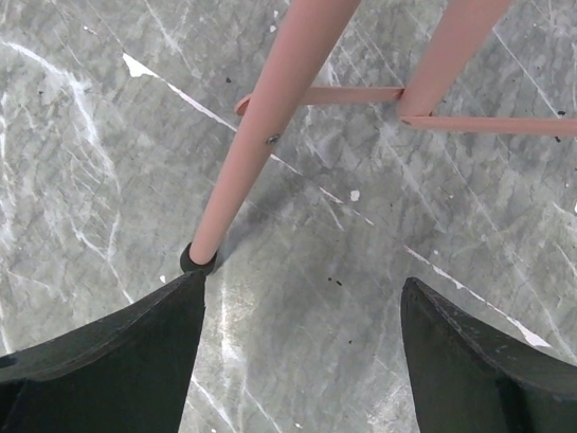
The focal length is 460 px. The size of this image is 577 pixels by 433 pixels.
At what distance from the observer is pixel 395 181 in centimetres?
28.4

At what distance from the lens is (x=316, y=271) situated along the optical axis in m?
0.28

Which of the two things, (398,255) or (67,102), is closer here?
(398,255)

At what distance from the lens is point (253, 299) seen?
0.915 ft

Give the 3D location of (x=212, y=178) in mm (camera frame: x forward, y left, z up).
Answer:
(290, 47, 24)

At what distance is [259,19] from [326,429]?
26.0 cm

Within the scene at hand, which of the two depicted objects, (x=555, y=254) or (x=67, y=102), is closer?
(x=555, y=254)

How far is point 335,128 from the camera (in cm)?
29.1

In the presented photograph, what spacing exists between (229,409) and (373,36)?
250 millimetres

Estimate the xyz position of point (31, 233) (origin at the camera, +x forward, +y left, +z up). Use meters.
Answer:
(0.291, 0.158, -0.011)

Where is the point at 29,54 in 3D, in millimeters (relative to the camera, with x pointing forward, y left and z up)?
(307, 166, 104)

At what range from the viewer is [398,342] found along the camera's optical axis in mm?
271

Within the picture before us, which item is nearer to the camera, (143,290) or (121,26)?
(143,290)

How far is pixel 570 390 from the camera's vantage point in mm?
57

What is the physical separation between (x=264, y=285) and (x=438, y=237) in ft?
0.37

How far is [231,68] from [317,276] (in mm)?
144

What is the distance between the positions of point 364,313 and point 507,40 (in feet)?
0.66

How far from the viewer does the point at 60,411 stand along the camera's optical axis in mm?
70

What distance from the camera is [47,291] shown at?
0.28 m

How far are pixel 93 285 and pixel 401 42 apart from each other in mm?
247

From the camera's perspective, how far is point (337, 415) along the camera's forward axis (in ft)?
0.88
